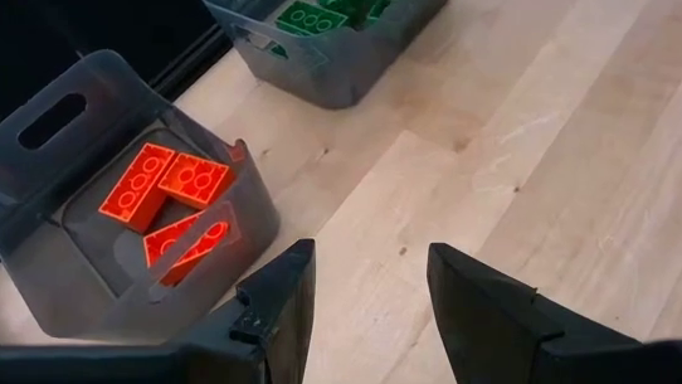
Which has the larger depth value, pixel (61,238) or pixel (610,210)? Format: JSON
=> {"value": "pixel (61,238)"}
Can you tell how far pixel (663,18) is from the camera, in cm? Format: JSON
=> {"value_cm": 31.1}
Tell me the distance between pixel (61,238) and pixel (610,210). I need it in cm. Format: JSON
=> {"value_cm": 39.4}
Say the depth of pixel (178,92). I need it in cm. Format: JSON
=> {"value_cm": 37.6}
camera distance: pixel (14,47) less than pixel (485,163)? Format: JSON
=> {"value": false}
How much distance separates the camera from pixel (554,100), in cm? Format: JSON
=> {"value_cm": 29.5}
